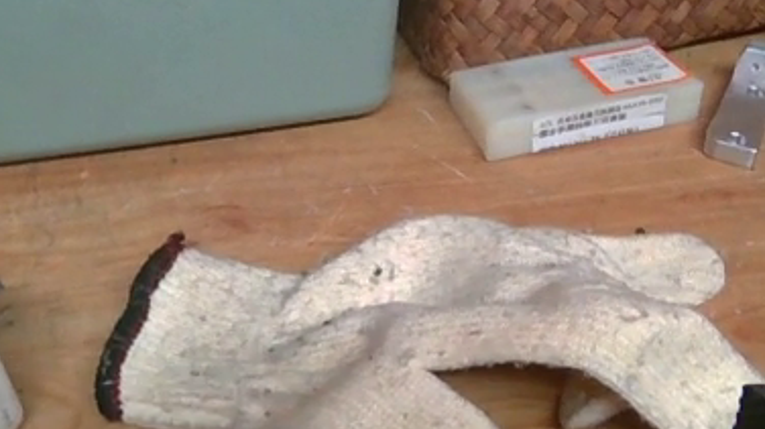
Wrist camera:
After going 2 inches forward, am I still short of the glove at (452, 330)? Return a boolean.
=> true
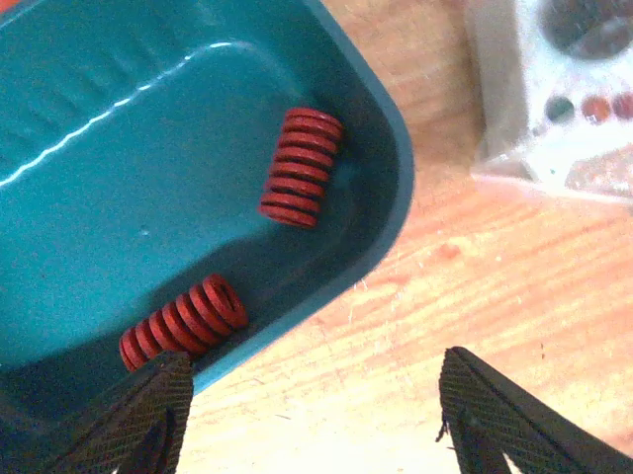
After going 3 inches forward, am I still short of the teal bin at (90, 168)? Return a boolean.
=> true
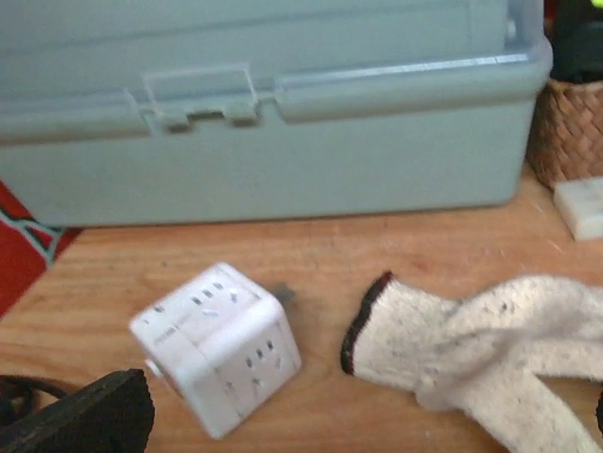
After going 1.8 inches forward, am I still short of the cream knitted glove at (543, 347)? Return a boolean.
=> true
